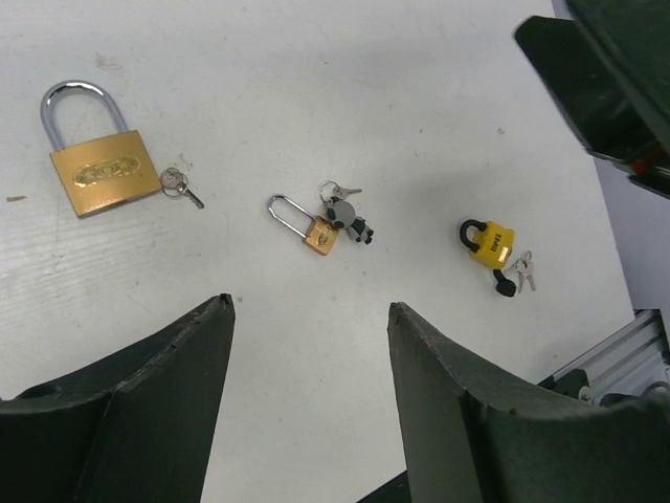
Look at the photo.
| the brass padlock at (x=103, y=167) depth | 13.5 in |
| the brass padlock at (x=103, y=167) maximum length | 4.1 in |
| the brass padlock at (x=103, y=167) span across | 2.5 in |
